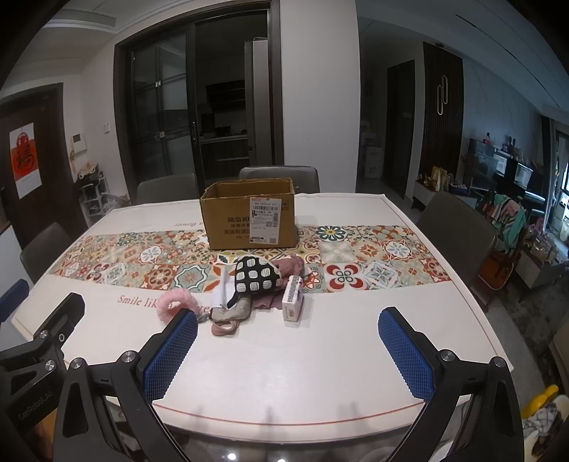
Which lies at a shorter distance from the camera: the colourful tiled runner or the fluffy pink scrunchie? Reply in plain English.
Should be the fluffy pink scrunchie.

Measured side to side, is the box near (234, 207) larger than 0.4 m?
no

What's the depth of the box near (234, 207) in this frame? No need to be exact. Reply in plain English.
It's about 0.51 m away.

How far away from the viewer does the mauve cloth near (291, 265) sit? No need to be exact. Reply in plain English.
The depth is 0.46 m.

